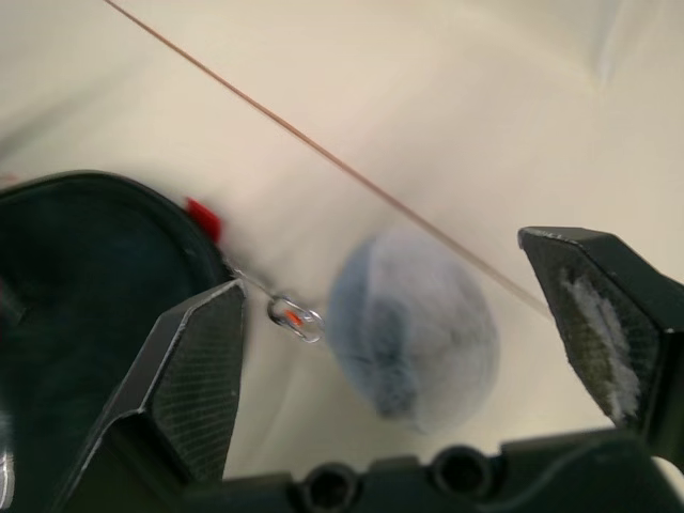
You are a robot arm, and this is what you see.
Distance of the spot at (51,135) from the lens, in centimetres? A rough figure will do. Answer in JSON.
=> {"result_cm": 22}
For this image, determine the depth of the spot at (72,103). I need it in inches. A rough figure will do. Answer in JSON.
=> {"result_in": 9}
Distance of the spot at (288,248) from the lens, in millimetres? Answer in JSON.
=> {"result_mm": 215}
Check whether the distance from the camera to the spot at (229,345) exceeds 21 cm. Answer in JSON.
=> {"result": false}
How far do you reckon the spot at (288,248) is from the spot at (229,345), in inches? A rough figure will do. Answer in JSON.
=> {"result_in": 5}
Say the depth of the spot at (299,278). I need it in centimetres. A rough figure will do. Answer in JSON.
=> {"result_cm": 21}
